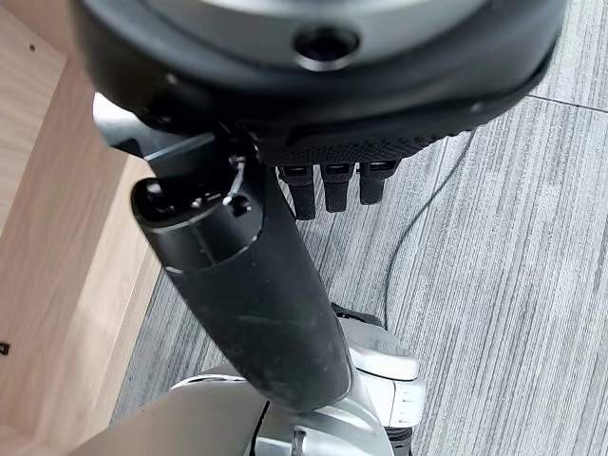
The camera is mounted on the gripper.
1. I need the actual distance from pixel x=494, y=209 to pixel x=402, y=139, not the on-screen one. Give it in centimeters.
63.1
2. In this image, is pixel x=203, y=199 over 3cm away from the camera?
Yes.
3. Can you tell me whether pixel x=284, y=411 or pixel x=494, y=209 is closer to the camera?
pixel x=284, y=411
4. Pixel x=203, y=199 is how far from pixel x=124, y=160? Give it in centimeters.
64.8
